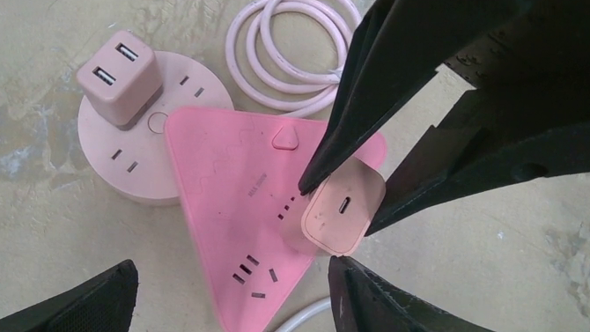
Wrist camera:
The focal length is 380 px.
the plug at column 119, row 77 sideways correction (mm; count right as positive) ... -65
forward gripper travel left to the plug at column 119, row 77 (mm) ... 100
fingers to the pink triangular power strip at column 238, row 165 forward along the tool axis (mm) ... 77
